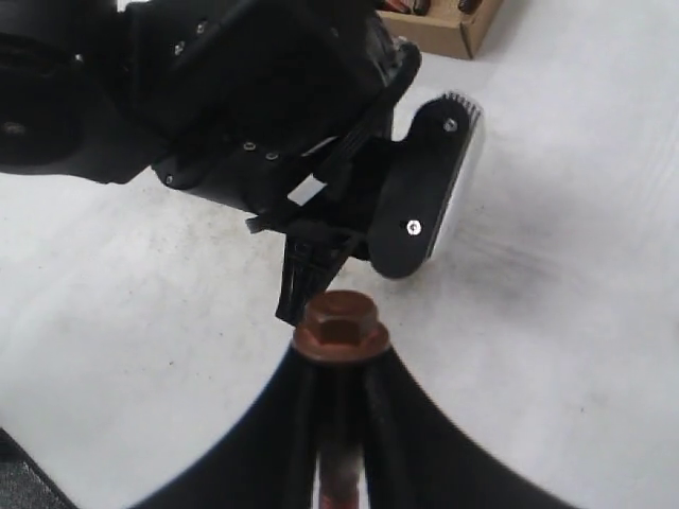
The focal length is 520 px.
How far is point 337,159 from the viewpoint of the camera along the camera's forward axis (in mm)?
221

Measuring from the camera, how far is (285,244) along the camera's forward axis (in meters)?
0.282

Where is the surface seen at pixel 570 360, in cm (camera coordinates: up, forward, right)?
(-7.3, 30.1, 13.1)

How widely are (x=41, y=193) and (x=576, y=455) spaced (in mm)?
515

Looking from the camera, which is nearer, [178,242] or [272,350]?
[272,350]

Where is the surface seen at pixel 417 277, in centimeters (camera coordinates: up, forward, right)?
(-3.0, 35.2, 5.1)

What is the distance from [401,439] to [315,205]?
17.9 centimetres

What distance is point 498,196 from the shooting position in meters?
0.350

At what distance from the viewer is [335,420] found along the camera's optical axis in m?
0.103

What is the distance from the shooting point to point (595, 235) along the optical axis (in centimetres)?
31.9

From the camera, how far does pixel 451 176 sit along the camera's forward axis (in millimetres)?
199

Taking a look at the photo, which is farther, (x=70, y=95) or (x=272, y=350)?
(x=272, y=350)

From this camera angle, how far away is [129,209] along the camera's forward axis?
18.65 inches

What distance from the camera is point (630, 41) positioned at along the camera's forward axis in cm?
35.2

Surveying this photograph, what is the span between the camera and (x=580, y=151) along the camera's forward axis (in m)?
0.339

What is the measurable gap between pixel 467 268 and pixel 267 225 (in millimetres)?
147

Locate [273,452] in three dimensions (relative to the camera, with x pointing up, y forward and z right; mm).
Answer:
(-31, 73, -9)

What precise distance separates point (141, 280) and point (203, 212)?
0.077 meters

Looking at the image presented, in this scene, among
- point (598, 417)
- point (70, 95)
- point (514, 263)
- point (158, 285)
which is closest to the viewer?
point (70, 95)

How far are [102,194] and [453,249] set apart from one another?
33.6 cm

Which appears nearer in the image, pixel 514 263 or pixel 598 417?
pixel 598 417

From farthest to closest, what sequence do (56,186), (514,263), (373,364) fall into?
(56,186) > (514,263) > (373,364)

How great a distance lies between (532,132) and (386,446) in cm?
31.9
